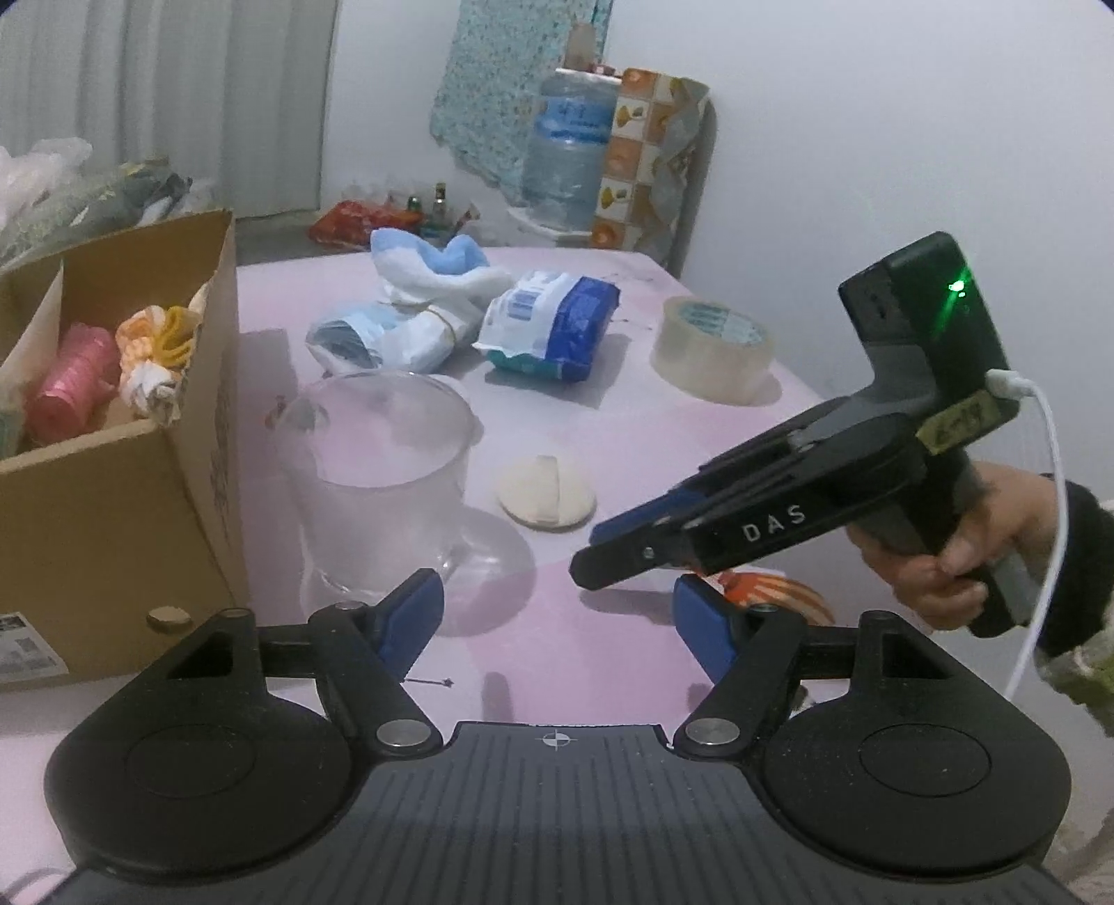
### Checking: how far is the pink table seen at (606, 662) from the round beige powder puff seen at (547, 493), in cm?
~10 cm

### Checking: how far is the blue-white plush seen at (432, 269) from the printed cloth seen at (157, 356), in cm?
~20 cm

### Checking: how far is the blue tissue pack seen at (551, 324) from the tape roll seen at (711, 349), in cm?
~12 cm

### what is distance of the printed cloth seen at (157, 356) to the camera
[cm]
~25 cm

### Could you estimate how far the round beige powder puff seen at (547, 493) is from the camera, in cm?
~28 cm

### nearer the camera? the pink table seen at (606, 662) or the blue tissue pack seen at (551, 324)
the pink table

